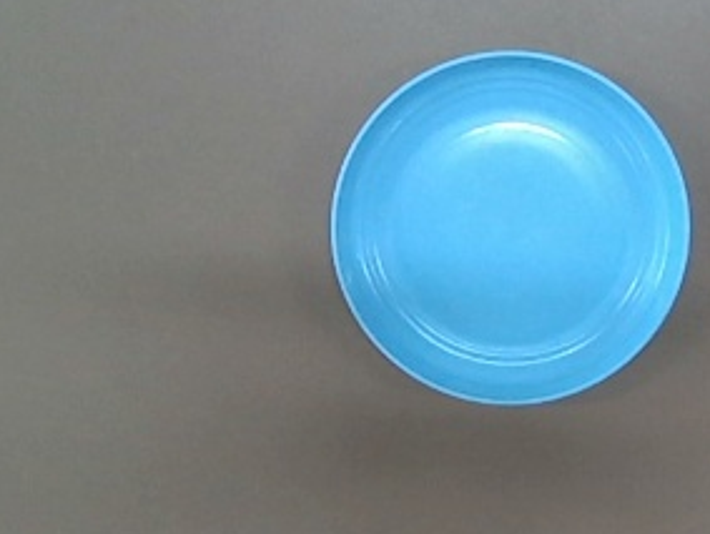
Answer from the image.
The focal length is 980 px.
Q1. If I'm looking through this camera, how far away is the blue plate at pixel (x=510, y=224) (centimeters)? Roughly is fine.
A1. 54 centimeters

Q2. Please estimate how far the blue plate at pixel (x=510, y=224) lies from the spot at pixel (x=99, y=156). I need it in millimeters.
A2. 236 millimeters

